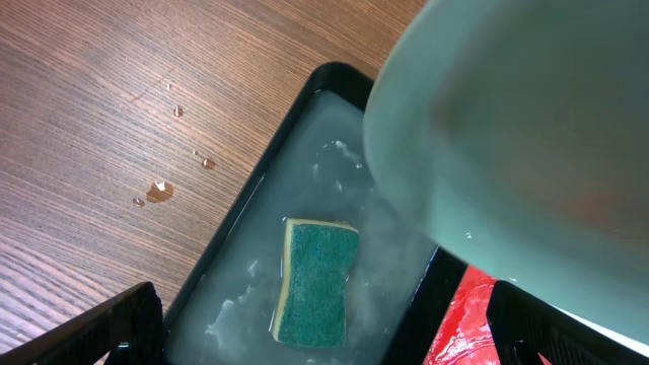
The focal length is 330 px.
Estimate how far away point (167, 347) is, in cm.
24.6
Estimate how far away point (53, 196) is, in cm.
23.7
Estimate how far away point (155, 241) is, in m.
0.25
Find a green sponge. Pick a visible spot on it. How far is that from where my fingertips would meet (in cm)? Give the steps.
Where the fingertips would meet: at (321, 299), depth ≈ 9.5 cm
Green sponge: at (320, 243), depth ≈ 24.9 cm
Forward = object depth − fingertip depth = 24.9 − 9.5 = 15.4 cm
Right of the fingertips ≈ -0.2 cm
Down from the fingertips ≈ 1.2 cm
Distance = √(forward² + right² + down²) = √(15.4² + (-0.2)² + 1.2²) = 15.4 cm
